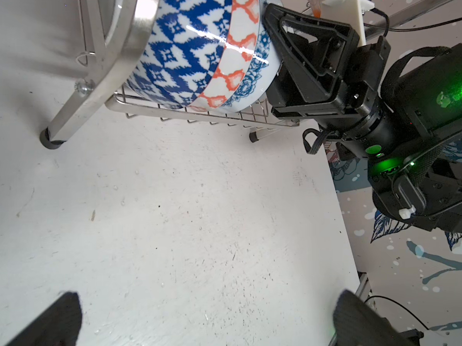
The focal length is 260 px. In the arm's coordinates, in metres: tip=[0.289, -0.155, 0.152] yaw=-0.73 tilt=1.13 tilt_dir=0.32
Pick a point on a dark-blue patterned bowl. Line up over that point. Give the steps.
Dark-blue patterned bowl: pixel (185, 28)
Going straight down, the gripper lands at: (55, 296)
Gap right in the image ≈ -0.008 m (measured in the arm's xy plane; from this camera angle, the point appears right of the landing spot)
Gap up in the image ≈ 0.128 m
Image right, in the arm's axes = (cos(yaw), sin(yaw)) = (cos(-0.73), sin(-0.73)) = (0.745, -0.667)
Image up, in the arm's axes = (-sin(yaw), cos(yaw)) = (0.667, 0.745)
Move = gap right · image right + gap up · image up = -0.008 · (0.745, -0.667) + 0.128 · (0.667, 0.745) = (0.079, 0.101) m
Target = tip + move = (0.289, -0.155) + (0.079, 0.101) = (0.368, -0.054) m
Length of the move = √(0.079² + 0.101²) = 0.128 m
Lined up before the move (within 0.02 m)? 0.128 ≥ 0.02, so no
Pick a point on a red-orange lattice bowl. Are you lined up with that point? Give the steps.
Red-orange lattice bowl: pixel (239, 48)
Going straight down, the gripper lands at: (55, 296)
Gap right in the image ≈ 0.035 m
Gap up in the image ≈ 0.143 m
Image right, in the arm's axes = (cos(yaw), sin(yaw)) = (cos(-0.73), sin(-0.73)) = (0.745, -0.667)
Image up, in the arm's axes = (-sin(yaw), cos(yaw)) = (0.667, 0.745)
Move = gap right · image right + gap up · image up = 0.035 · (0.745, -0.667) + 0.143 · (0.667, 0.745) = (0.121, 0.083) m
Target = tip + move = (0.289, -0.155) + (0.121, 0.083) = (0.410, -0.072) m
Length of the move = √(0.121² + 0.083²) = 0.147 m
Lined up (within 0.02 m)? 0.147 ≥ 0.02, so no
